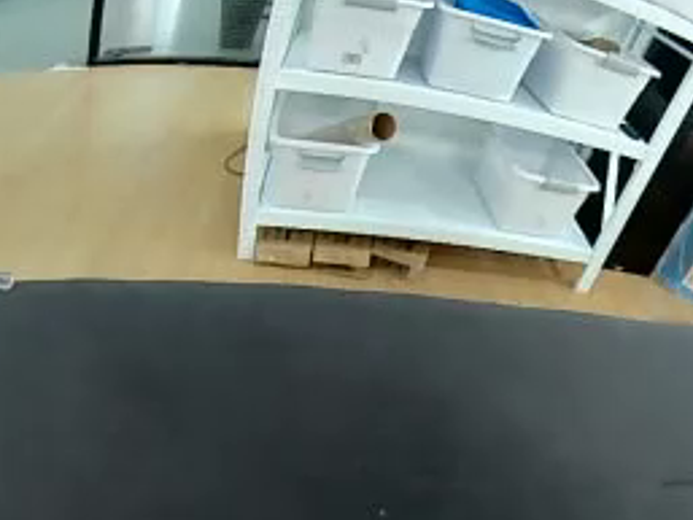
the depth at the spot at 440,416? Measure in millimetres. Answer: Looks like 355 mm.
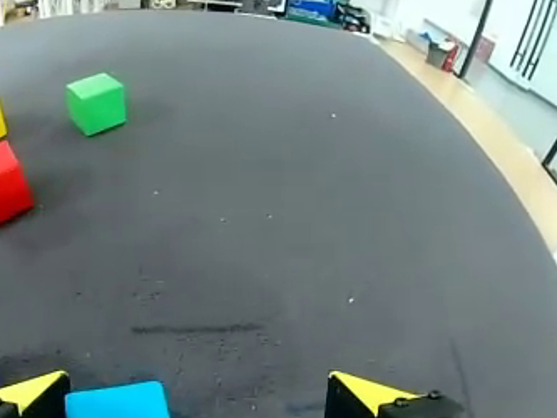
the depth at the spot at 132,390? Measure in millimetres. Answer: Looks like 84 mm.
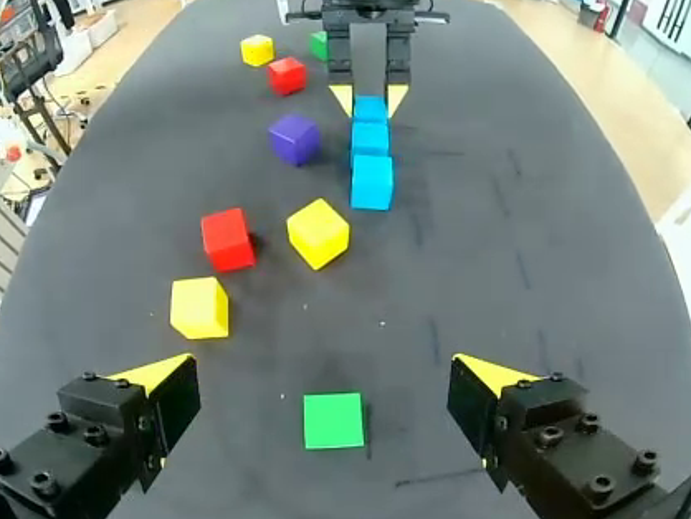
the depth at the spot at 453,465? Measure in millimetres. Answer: Looks like 181 mm.
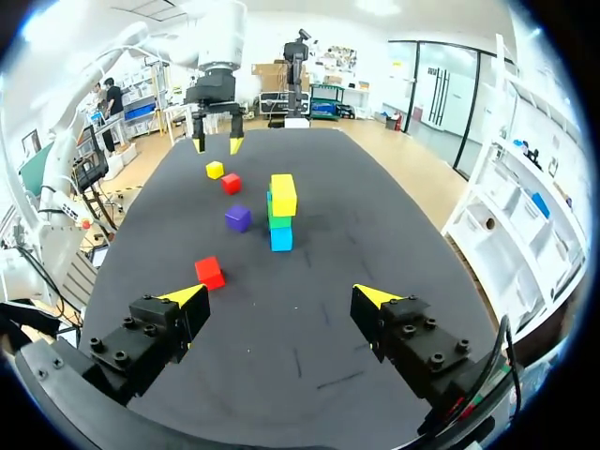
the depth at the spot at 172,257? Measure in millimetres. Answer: Looks like 278 mm.
